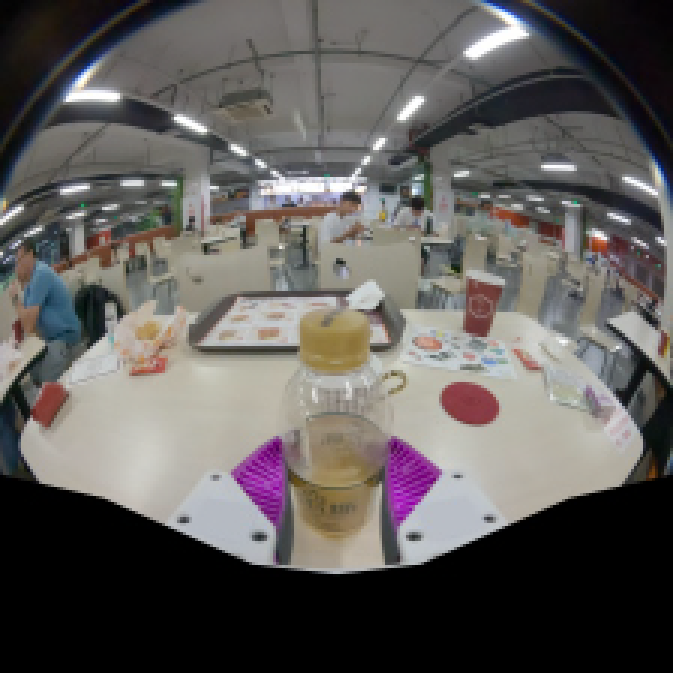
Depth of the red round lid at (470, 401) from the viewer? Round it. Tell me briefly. Roughly 33 centimetres from the viewpoint.
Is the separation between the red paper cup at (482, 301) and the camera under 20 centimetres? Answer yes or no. no
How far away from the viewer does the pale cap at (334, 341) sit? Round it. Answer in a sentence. The camera is 9 centimetres from the pale cap at (334, 341).
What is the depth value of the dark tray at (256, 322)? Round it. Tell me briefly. Estimated at 54 centimetres.
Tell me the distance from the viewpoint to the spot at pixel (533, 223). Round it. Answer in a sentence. It's about 568 centimetres away.
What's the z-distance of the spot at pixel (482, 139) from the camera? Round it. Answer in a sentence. It's 390 centimetres away.
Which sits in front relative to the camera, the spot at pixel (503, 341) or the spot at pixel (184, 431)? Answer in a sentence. The spot at pixel (184, 431) is nearer.
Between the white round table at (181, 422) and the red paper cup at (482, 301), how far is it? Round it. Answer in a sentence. The distance is about 55 centimetres.
